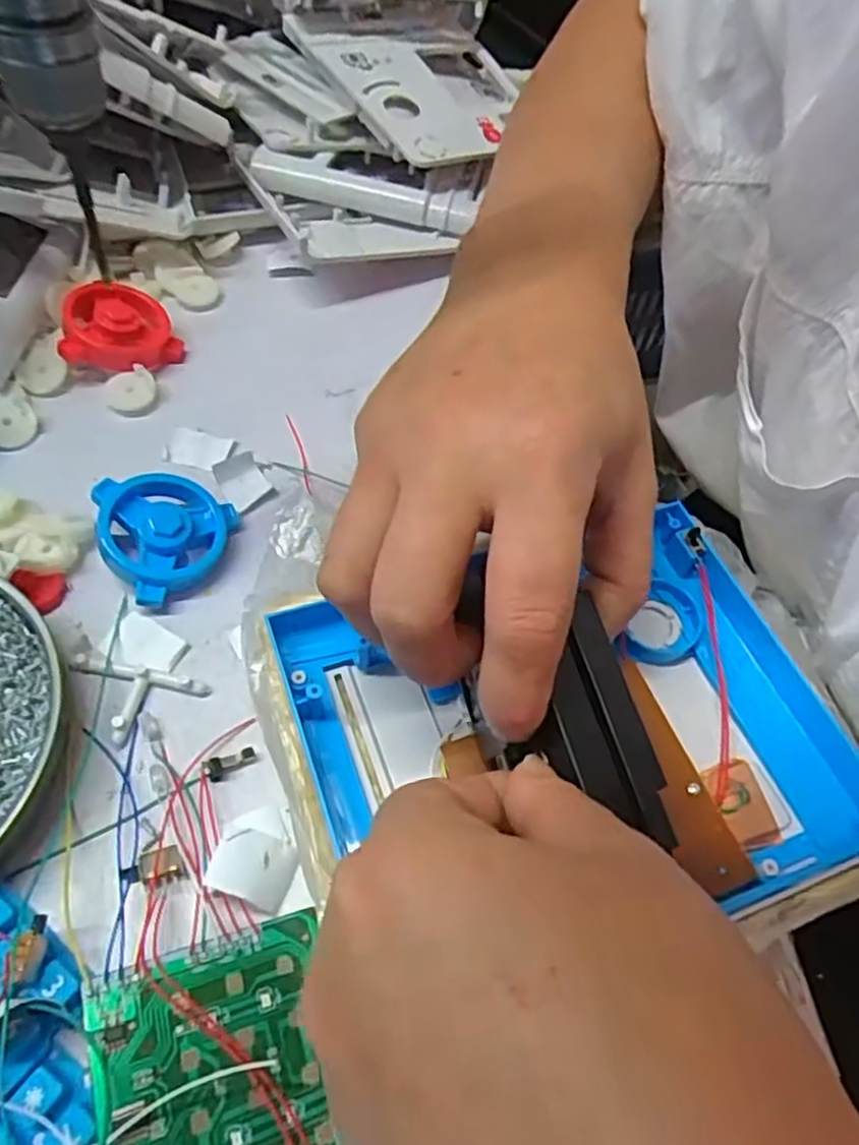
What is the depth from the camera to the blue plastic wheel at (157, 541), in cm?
29.6
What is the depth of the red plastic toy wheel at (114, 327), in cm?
35.8
